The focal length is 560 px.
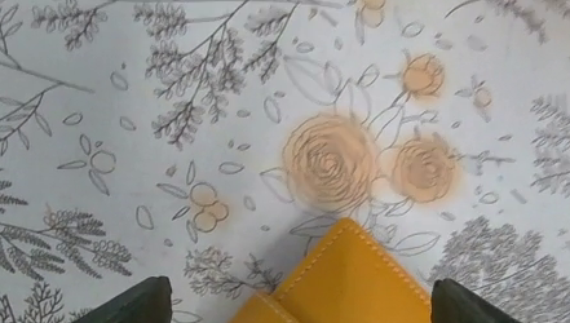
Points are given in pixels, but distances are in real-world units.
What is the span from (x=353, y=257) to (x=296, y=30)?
0.091 m

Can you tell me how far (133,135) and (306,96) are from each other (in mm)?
67

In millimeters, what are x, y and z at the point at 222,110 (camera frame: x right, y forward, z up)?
(-23, 212, 19)

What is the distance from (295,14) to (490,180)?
0.353 ft

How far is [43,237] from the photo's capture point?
191 millimetres

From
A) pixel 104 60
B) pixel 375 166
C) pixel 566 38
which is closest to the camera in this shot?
pixel 104 60

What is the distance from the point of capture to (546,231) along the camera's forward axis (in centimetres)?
24.2

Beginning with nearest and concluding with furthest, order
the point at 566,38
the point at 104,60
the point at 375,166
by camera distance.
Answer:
the point at 104,60 → the point at 375,166 → the point at 566,38

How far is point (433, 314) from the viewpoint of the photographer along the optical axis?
0.474ft

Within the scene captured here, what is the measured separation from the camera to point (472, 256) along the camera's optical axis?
231mm

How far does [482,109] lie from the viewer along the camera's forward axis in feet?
0.789

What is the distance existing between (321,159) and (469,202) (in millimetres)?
69

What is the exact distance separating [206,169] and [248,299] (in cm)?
5.1

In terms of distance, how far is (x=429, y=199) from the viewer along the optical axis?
0.229 m

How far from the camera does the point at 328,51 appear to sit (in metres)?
0.226

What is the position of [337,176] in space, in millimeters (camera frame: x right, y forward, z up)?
(21, 220, -6)

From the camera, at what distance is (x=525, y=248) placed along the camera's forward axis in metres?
0.238

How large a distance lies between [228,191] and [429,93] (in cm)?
9.5

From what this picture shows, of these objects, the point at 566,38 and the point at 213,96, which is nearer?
the point at 213,96

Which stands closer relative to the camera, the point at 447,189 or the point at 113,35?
the point at 113,35

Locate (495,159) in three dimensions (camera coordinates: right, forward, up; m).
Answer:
(0.092, 0.239, 0.001)

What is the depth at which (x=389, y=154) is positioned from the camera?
0.227 metres

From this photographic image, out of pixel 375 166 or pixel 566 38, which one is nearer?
pixel 375 166
